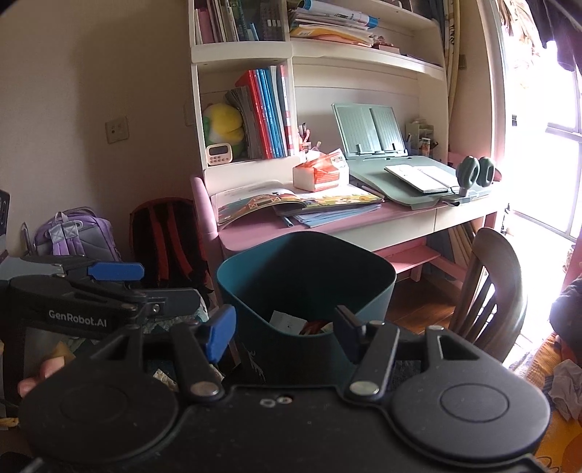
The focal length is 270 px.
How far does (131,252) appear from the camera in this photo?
89.4 centimetres

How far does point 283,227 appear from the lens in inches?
21.29

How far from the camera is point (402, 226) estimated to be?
0.630 meters

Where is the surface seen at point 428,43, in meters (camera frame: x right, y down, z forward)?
(0.701, -1.009, 0.909)

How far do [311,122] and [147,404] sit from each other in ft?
3.567

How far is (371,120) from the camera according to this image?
3.165 feet

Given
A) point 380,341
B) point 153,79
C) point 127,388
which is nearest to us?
point 127,388

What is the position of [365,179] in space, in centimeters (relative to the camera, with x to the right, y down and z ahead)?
(22.7, -19.7, 74.3)

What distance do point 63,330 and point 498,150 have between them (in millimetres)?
1485

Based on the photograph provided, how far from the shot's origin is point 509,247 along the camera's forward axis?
1.096ft

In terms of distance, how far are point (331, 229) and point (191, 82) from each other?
0.585 m

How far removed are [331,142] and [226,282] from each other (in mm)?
805

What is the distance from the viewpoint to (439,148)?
3.667ft

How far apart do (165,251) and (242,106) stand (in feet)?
1.834

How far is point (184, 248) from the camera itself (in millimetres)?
925

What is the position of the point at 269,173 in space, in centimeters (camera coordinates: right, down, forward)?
(-5.2, -23.3, 82.1)

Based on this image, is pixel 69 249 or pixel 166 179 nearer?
pixel 69 249

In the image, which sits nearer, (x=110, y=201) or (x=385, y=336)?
(x=385, y=336)

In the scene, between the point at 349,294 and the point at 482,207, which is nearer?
the point at 349,294

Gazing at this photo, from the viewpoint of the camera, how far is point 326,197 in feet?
2.061

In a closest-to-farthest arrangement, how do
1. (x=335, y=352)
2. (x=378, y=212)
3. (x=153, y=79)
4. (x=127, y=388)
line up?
(x=127, y=388), (x=335, y=352), (x=378, y=212), (x=153, y=79)

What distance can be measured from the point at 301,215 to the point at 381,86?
915 millimetres

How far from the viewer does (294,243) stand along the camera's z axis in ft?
1.674
